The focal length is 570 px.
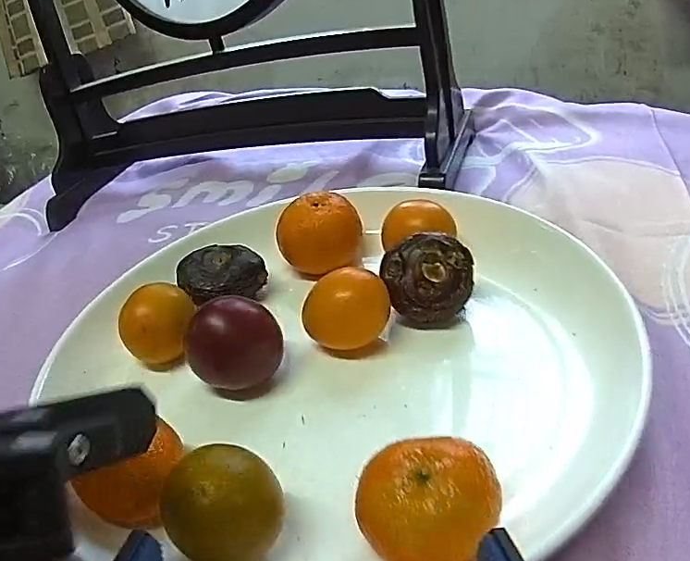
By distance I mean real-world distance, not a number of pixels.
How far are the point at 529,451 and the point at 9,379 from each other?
277mm

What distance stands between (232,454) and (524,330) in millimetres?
144

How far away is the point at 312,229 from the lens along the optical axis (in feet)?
0.957

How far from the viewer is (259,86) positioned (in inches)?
43.79

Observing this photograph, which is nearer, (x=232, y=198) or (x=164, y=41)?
(x=232, y=198)

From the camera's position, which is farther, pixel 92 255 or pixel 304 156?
pixel 304 156

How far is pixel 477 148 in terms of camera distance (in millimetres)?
429

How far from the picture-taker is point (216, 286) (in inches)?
11.06

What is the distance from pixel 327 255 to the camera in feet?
0.967

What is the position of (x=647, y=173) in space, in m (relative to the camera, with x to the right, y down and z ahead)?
(0.201, -0.080, 0.341)

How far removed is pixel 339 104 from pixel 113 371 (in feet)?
0.863

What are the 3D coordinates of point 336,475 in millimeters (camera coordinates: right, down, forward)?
(-3, 69, 195)

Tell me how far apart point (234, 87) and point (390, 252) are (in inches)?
38.97

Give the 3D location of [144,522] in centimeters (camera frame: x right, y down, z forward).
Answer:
(-6.9, 8.1, 17.5)

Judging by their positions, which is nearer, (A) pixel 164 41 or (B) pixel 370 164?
(B) pixel 370 164

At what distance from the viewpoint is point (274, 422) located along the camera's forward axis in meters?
0.222

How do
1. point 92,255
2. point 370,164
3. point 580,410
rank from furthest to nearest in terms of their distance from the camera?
point 370,164, point 92,255, point 580,410

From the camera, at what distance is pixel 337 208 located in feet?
0.971

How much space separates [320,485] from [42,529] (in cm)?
12.4

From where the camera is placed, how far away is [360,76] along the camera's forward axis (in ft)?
3.413

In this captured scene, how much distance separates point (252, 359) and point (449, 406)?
81 millimetres

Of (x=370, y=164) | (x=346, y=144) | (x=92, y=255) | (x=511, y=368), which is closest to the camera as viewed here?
(x=511, y=368)

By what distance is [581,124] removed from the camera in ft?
1.408
